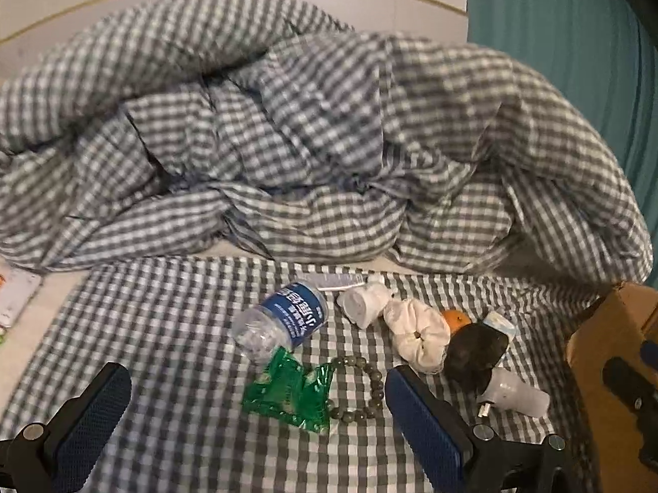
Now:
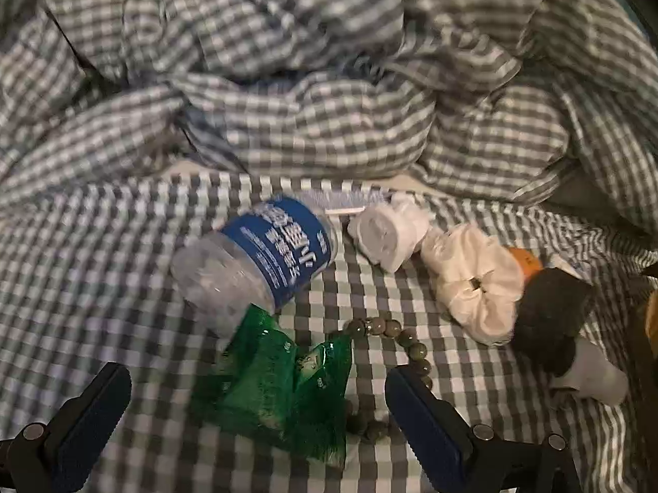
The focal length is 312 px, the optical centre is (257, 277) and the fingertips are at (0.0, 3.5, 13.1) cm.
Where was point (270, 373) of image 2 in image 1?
[289, 382]
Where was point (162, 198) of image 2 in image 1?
[214, 273]
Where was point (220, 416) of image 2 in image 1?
[260, 406]
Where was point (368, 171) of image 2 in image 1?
[354, 258]
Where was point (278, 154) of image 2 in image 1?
[294, 247]
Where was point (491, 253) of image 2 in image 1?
[427, 315]
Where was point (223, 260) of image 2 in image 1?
[264, 321]
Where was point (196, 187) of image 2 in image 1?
[237, 267]
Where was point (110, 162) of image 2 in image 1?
[176, 243]
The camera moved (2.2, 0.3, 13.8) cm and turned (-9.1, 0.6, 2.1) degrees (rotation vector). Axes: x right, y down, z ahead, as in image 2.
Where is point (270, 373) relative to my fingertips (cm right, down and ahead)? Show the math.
In image 1: (289, 382)
Lens distortion: too large to triangulate
Estimated depth: about 14.4 cm
Right of the camera: about 0.6 cm
Down from the camera: about 4.6 cm
Offset = (right, down, depth) - fingertips = (0.6, 4.6, 14.4) - (0.0, 3.5, 13.1) = (0.6, 1.1, 1.3) cm
Between the fingers? maybe
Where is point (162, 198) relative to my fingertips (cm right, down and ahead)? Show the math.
In image 1: (214, 273)
Lens distortion: too large to triangulate
Estimated depth: about 26.5 cm
Right of the camera: about -8.5 cm
Down from the camera: about -7.1 cm
Offset = (right, down, depth) - fingertips = (-8.5, -7.1, 26.5) - (0.0, 3.5, 13.1) = (-8.5, -10.6, 13.4) cm
Between the fingers? no
